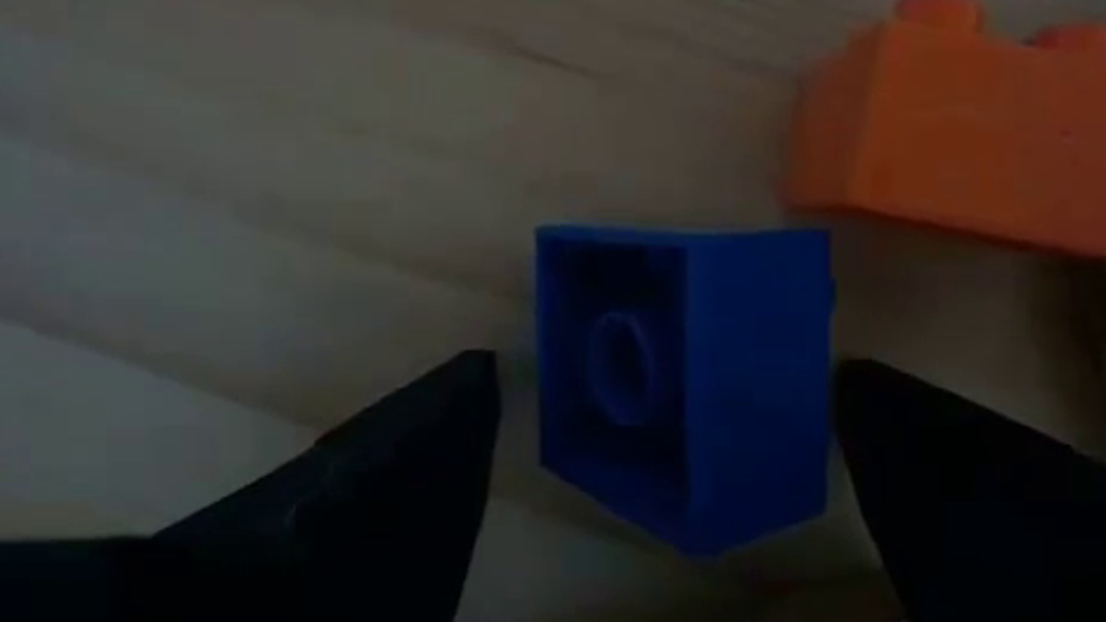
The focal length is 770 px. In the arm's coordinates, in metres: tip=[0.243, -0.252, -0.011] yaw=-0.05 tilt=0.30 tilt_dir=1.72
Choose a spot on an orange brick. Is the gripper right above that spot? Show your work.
Orange brick: pixel (993, 133)
Spot straight below the gripper: (679, 381)
Error right in the image ~ 0.029 m
Error up in the image ~ 0.033 m
Image right, in the arm's axes = (cos(yaw), sin(yaw)) = (cos(-0.05), sin(-0.05)) = (0.999, -0.050)
Image up, in the arm's axes = (-sin(yaw), cos(yaw)) = (0.050, 0.999)
Move = error right * image right + error up * image up = 0.029 * (0.999, -0.050) + 0.033 * (0.050, 0.999) = (0.031, 0.032) m
Target = tip + move = (0.243, -0.252) + (0.031, 0.032) = (0.274, -0.220) m
Length of the move = sqrt(0.031**2 + 0.032**2) = 0.045 m
Lined up (within 0.02 m)? 0.045 >= 0.02, so no
